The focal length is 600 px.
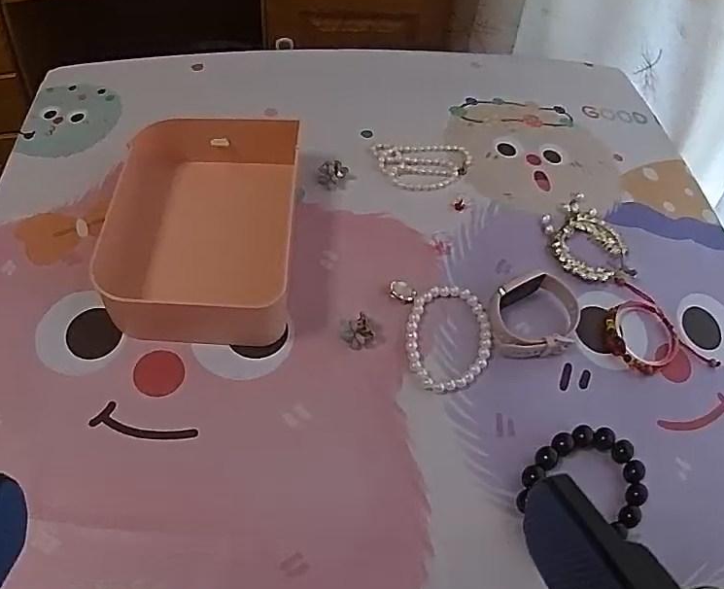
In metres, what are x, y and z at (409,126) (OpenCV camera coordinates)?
(0.046, -0.155, 0.541)

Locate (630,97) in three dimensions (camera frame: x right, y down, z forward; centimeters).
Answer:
(31.7, -22.4, 62.1)

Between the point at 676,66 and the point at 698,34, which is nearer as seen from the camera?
the point at 698,34

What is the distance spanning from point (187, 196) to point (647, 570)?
0.44 metres

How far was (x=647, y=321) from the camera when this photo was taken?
0.43 metres

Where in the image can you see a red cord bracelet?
[647, 341]

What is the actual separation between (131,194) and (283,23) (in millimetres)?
733

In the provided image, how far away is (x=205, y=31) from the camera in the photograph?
102.6cm

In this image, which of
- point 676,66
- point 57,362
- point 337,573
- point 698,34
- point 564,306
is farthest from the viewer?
point 676,66

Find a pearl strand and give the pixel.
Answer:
[421,166]

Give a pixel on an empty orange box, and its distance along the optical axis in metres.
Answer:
(200,244), 0.435 metres

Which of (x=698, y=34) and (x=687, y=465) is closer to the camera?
(x=687, y=465)

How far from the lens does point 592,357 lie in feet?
1.34

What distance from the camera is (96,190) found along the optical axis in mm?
463

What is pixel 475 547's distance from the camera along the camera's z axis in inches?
12.79

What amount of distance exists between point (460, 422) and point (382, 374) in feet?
0.20

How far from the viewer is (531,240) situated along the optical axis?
18.52 inches

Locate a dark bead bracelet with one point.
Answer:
[589,463]

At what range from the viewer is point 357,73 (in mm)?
588

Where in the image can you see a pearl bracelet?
[450,338]

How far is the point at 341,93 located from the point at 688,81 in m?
0.36

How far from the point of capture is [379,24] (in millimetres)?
1034

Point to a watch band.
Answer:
(533, 317)
